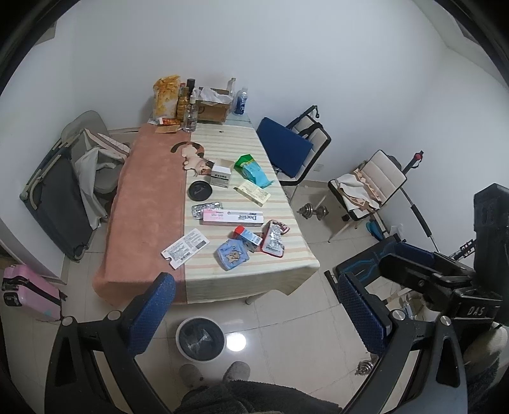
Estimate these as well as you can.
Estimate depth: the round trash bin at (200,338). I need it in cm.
Around 93.2 centimetres.
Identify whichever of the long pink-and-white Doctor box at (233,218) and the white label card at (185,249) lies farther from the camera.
The long pink-and-white Doctor box.
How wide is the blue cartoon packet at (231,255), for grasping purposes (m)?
Around 0.091 metres.
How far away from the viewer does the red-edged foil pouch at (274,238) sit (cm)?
Around 64.3 centimetres.
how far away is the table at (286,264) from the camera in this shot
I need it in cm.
Around 62.4 centimetres.
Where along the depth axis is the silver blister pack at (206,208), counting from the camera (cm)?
Around 67.3 centimetres.
